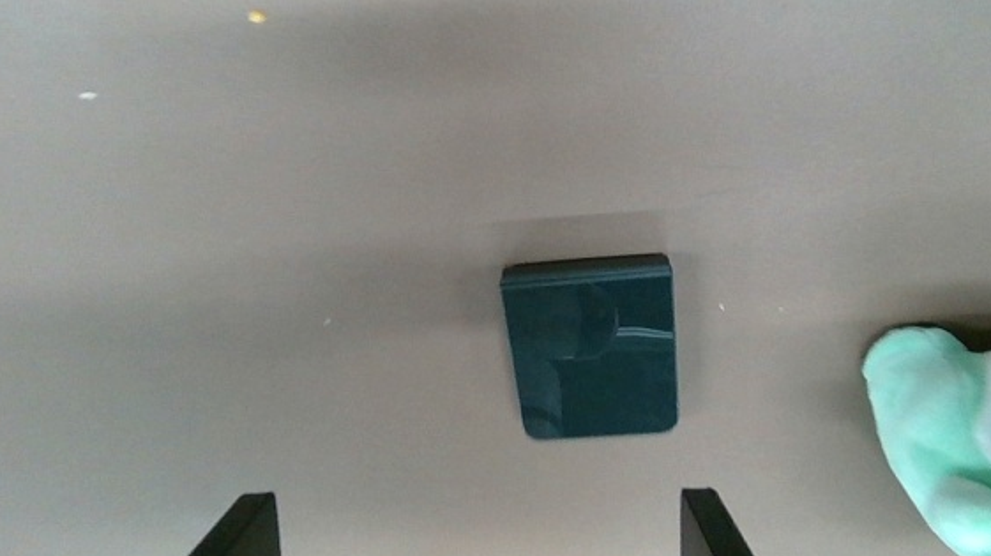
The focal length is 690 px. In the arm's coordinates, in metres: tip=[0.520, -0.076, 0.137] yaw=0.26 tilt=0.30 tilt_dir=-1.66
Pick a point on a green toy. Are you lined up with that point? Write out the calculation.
Green toy: at (983, 431)
Where the gripper would land: (528, 275)
Offset right in the picture ≈ 0.161 m
Offset up in the picture ≈ -0.028 m
Picture right, in the arm's axes = (cos(yaw), sin(yaw)) = (cos(0.26), sin(0.26)) = (0.966, 0.257)
Picture up, in the arm's axes = (-sin(yaw), cos(yaw)) = (-0.257, 0.966)
Move = offset right × picture right + offset up × picture up = 0.161 × (0.966, 0.257) + (-0.028) × (-0.257, 0.966) = (0.163, 0.014) m
Target = tip + move = (0.520, -0.076) + (0.163, 0.014) = (0.683, -0.062) m
Length of the move = √(0.163² + 0.014²) = 0.164 m
Lined up (within 0.02 m)? 0.164 ≥ 0.02, so no
